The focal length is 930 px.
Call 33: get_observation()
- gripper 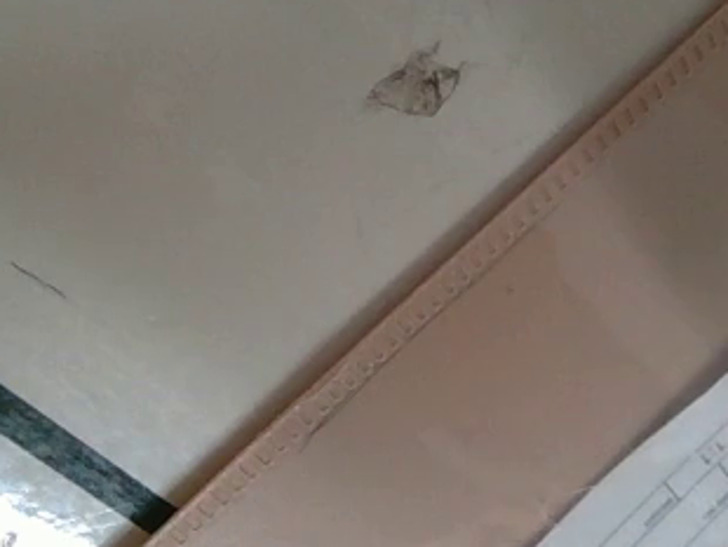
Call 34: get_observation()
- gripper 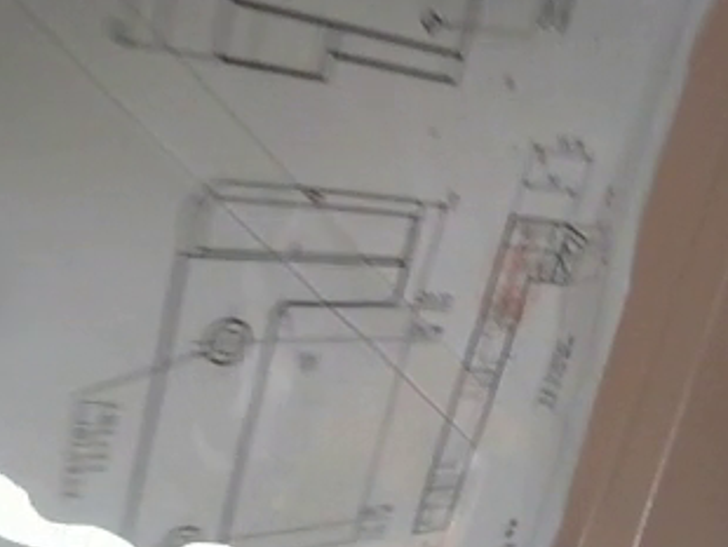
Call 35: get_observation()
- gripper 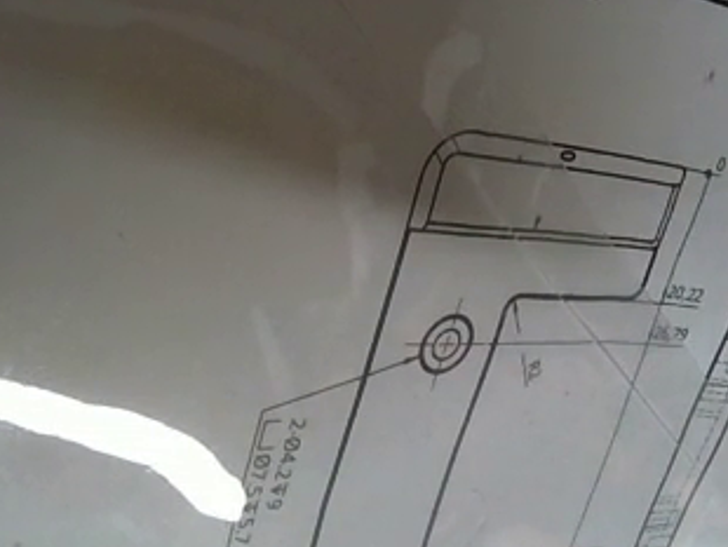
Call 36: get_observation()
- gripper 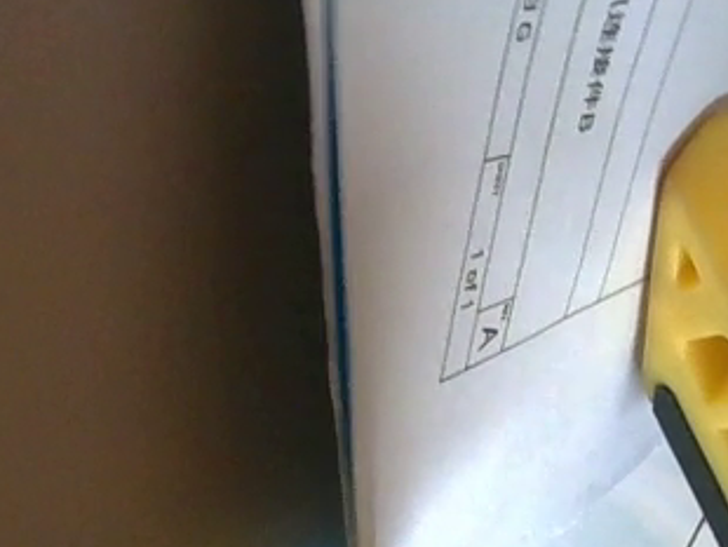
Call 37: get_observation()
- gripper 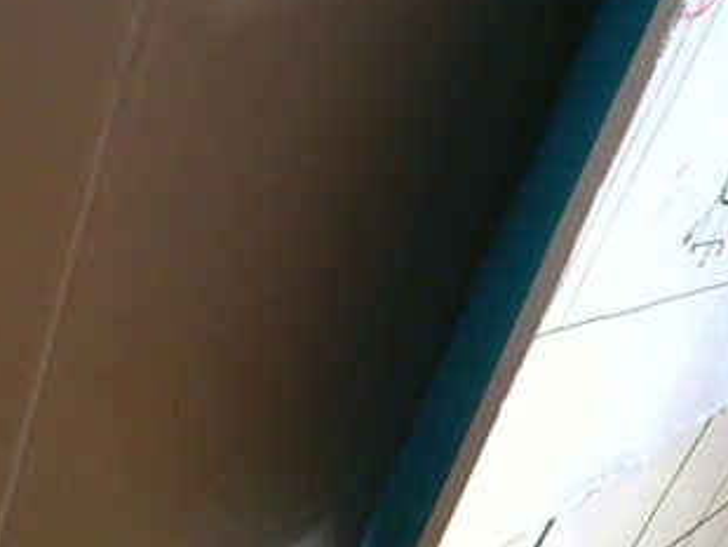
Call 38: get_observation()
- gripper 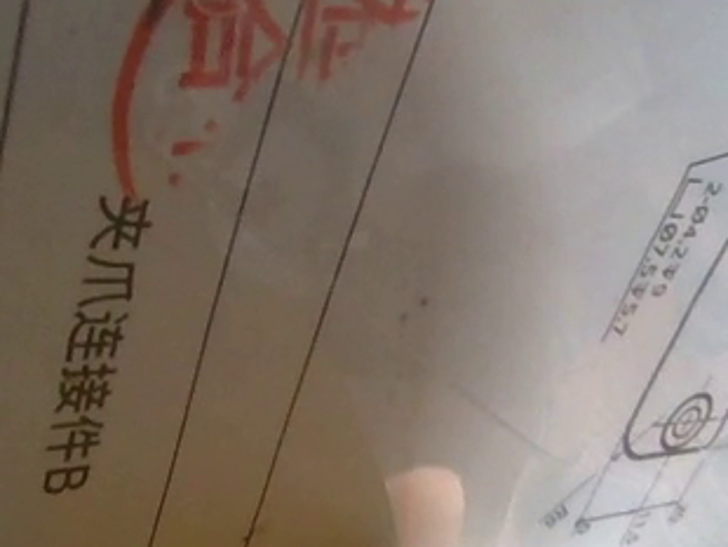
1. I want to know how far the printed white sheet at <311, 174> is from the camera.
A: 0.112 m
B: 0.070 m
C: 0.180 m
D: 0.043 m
B
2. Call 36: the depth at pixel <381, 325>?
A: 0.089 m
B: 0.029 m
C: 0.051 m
A
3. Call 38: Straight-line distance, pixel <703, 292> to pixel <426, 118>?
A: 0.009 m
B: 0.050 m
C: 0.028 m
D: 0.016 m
B
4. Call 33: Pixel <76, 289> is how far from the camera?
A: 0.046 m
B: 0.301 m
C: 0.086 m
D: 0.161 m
C
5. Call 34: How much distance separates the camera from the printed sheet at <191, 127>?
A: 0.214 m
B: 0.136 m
B
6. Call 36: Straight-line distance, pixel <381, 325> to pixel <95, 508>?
0.031 m
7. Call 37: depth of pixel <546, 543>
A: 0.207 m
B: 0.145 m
A
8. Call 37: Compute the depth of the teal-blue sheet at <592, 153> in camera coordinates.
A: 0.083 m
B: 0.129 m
A
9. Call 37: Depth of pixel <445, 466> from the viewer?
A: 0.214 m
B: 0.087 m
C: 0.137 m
B
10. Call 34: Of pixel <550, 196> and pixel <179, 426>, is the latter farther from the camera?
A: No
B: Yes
A
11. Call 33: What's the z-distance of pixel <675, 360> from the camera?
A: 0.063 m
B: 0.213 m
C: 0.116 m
C
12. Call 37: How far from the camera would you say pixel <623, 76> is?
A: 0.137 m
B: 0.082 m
B
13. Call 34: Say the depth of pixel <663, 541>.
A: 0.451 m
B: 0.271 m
B
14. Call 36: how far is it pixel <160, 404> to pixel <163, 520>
0.014 m
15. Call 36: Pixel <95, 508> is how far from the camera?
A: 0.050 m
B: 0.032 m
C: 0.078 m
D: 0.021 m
C
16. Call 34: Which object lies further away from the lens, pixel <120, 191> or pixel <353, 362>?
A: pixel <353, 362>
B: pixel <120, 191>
A
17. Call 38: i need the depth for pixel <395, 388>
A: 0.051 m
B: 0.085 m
B
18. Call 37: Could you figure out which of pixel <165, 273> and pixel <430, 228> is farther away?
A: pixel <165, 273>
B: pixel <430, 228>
B
